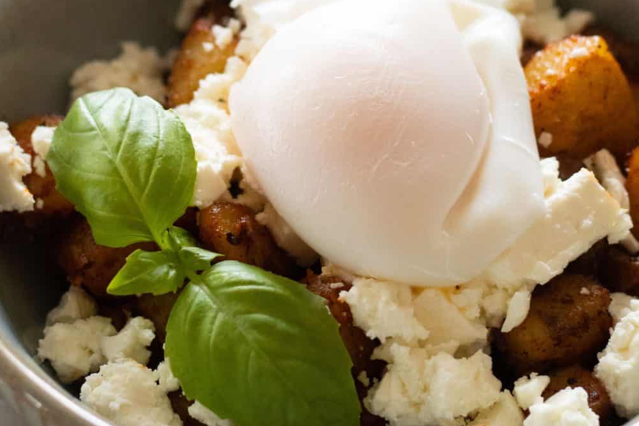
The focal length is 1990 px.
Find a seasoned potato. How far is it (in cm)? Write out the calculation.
Pixel: (559, 325)
Edge pixels: (509, 366), (606, 289)
Apparent size = √((606 - 509)² + (366 - 289)²) = 124 px
True size ≈ 2.3 cm
Depth = focal length × true size / apparent size = 1990 × 2.3 / 124 = 36.9 cm
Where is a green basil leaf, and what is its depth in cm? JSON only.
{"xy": [266, 359], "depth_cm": 35.8}
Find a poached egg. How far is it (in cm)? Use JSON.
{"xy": [381, 96], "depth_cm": 38.4}
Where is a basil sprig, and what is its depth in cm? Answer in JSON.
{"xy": [218, 302], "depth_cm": 36.6}
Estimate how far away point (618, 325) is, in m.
0.37
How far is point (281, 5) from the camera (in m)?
0.41
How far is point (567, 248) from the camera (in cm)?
37.7
